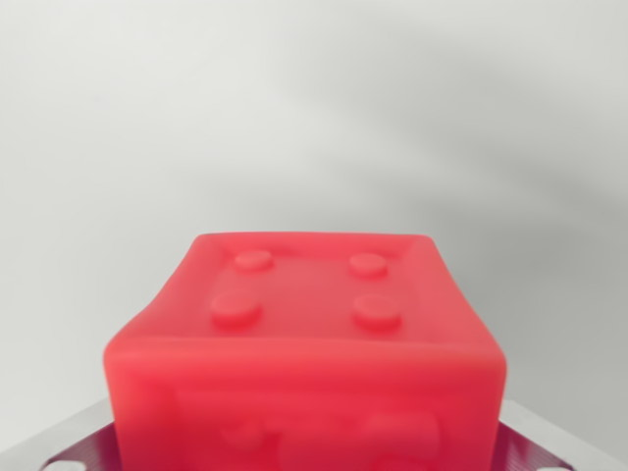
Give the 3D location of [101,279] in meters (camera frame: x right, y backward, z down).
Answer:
(-0.130, -0.296, 0.025)

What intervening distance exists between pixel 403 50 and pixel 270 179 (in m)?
0.098

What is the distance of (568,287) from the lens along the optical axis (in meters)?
0.297

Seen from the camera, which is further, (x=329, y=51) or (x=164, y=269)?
(x=164, y=269)

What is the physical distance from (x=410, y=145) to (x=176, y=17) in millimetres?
139

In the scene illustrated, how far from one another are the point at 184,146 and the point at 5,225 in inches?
4.52

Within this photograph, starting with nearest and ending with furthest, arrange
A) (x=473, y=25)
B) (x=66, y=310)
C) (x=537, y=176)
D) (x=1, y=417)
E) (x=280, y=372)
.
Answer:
(x=280, y=372) < (x=473, y=25) < (x=537, y=176) < (x=66, y=310) < (x=1, y=417)

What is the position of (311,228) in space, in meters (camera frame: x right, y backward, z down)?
(-0.006, -0.287, -0.005)

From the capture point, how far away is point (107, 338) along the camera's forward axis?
1.008 ft

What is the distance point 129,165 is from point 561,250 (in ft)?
0.823

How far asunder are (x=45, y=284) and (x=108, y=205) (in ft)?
0.210

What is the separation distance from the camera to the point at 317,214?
0.933 feet

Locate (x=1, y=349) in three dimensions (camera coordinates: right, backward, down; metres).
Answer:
(-0.198, -0.309, 0.070)

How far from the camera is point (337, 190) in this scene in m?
0.281

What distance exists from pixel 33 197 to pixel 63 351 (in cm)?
9.7

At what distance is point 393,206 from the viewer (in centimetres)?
28.3

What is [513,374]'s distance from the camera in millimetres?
314

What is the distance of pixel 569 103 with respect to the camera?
0.876ft

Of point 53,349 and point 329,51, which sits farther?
point 53,349

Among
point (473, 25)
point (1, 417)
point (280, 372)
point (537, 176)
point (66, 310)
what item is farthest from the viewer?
point (1, 417)

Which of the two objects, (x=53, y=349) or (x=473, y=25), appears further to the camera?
(x=53, y=349)

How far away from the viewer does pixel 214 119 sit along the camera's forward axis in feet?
0.883

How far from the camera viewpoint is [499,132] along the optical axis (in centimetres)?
27.1
